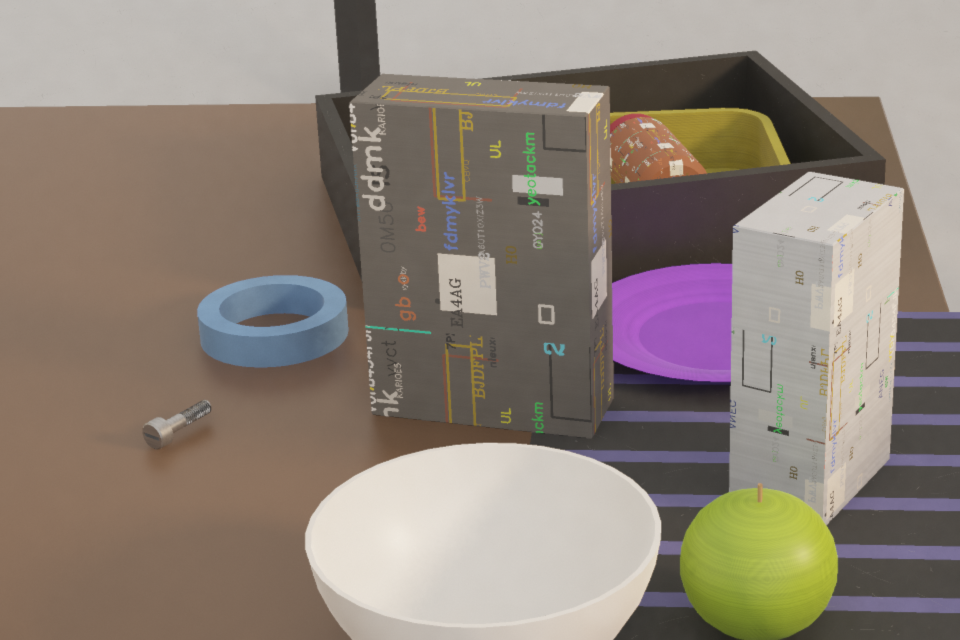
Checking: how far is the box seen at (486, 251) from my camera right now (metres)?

Around 1.21 meters

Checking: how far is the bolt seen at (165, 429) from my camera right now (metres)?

Around 1.25 meters

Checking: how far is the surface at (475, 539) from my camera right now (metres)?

Around 1.09 meters

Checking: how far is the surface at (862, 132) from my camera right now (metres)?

Around 1.75 meters

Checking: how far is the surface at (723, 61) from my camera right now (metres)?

Around 1.73 meters

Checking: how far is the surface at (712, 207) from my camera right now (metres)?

Around 1.46 meters

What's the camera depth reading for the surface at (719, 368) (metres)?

Around 1.32 meters

